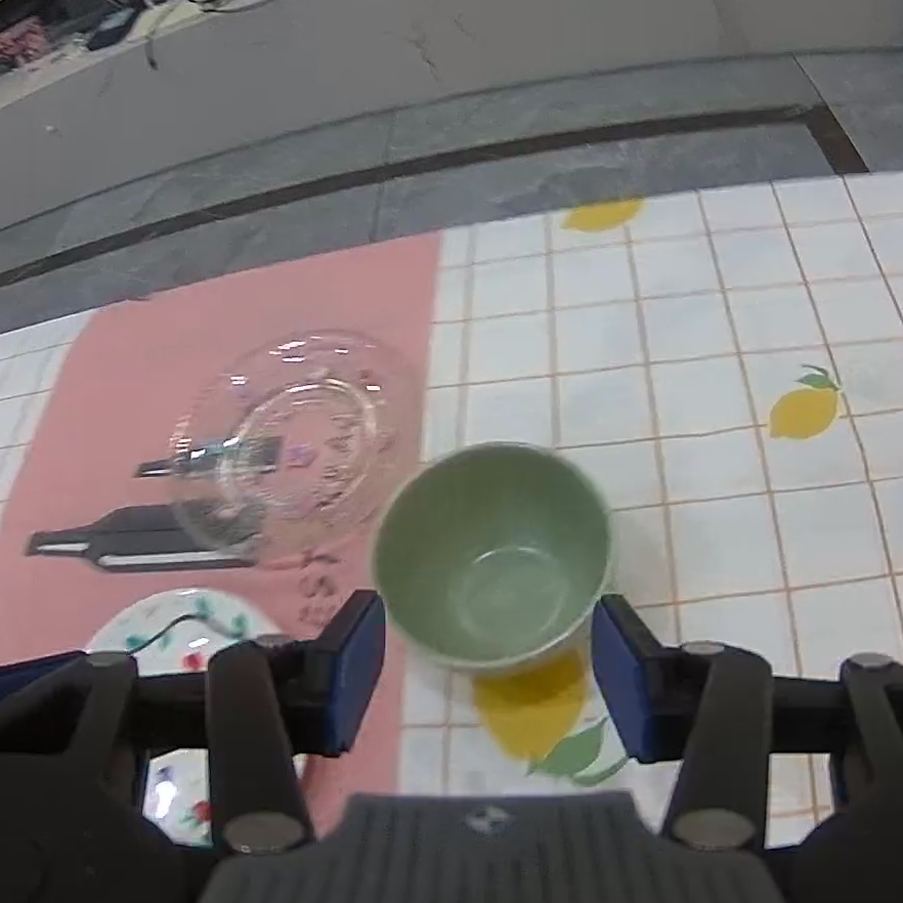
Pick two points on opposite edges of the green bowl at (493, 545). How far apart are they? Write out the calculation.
Real size ≈ 9.7 cm
Edges: (432, 655), (552, 455)
Size in the image = √((552 - 432)² + (655 - 455)²) = 233 px
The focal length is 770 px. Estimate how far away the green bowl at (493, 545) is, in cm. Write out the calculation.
Distance = focal length · real size / size in the image = 770 · 9.7 / 233 = 32.1 cm
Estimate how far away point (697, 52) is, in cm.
131.8
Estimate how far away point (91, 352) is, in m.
0.522
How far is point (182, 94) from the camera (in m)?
1.370
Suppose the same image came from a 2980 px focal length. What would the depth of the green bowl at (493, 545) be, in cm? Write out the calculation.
Distance = focal length · real size / size in the image = 2980 · 9.7 / 233 = 124.1 cm
